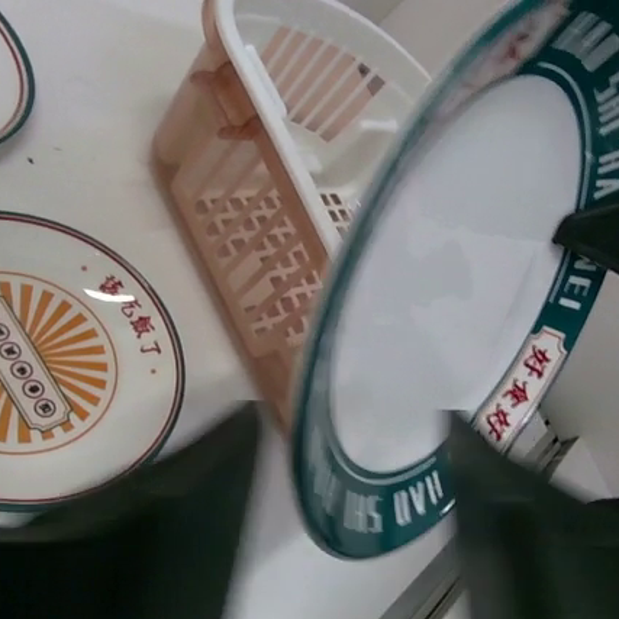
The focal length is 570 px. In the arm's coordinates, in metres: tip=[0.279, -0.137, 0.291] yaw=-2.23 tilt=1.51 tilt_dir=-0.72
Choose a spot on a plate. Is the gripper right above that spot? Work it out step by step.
Plate: at (454, 310)
Where the gripper would land: (317, 433)
Offset right in the image ≈ 0.059 m
Offset up in the image ≈ 0.072 m
Image right, in the arm's axes = (cos(yaw), sin(yaw)) = (cos(-2.23), sin(-2.23)) = (-0.612, -0.790)
Image up, in the arm's axes = (-sin(yaw), cos(yaw)) = (0.790, -0.612)
Move = offset right * image right + offset up * image up = 0.059 * (-0.612, -0.790) + 0.072 * (0.790, -0.612) = (0.021, -0.091) m
Target = tip + move = (0.279, -0.137) + (0.021, -0.091) = (0.300, -0.228) m
Distance to move = sqrt(0.021^2 + (-0.091)^2) = 0.093 m
Lined up (within 0.02 m)? 0.093 >= 0.02, so no
